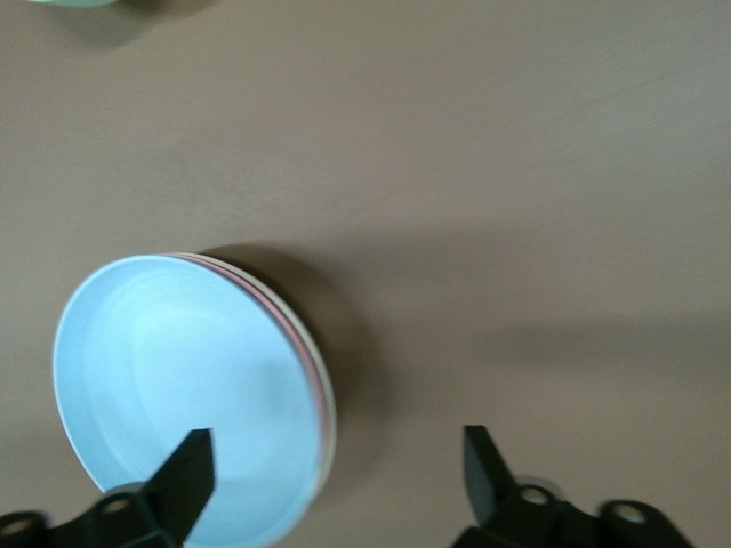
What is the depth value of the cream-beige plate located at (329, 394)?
26.1 cm
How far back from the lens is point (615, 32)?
20.6 cm
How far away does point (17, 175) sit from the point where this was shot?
33.4 cm
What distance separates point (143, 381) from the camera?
30.8 cm
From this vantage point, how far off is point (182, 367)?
29.9 cm
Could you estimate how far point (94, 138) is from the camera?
30.7 cm
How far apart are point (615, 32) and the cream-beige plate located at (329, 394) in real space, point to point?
23.8 cm
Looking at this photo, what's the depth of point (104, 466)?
30.2 cm
